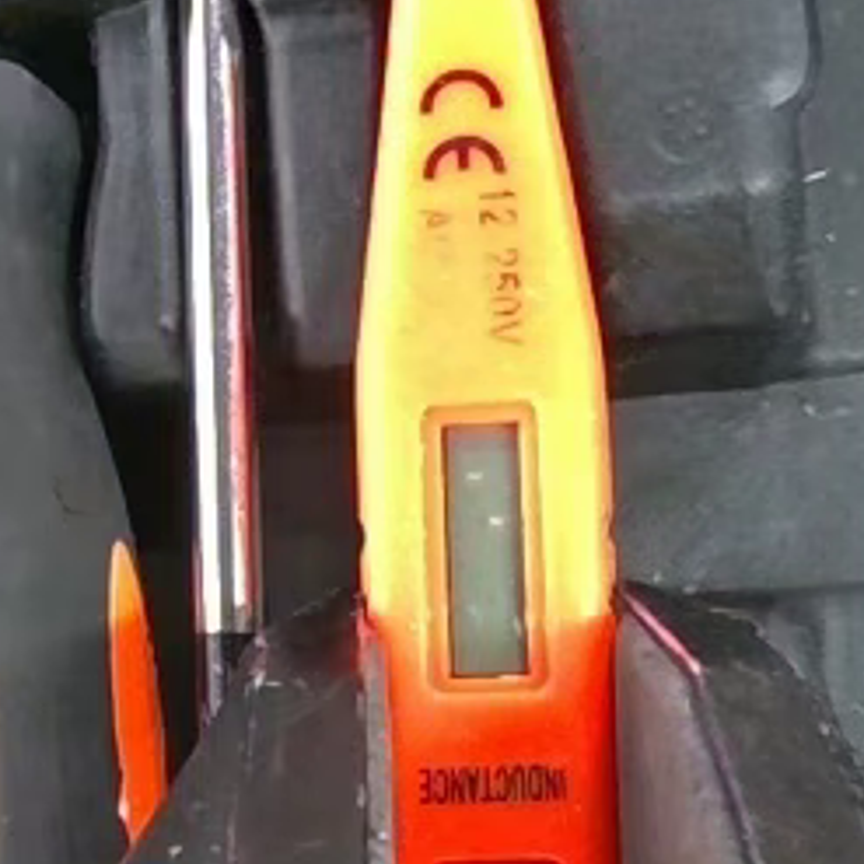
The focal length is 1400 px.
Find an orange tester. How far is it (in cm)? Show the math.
Location: (484, 428)
Edge pixels: (360, 488), (608, 477)
Apparent size = sqrt((608 - 360)^2 + (488 - 477)^2) = 248 px
Physical size: about 1.6 cm
Distance = focal length * physical size / apparent size = 1400 * 1.6 / 248 = 9.0 cm
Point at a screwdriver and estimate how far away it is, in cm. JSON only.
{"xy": [1, 753], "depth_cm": 9.7}
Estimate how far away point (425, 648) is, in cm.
9.1
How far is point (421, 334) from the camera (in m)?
0.09
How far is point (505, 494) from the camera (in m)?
0.09
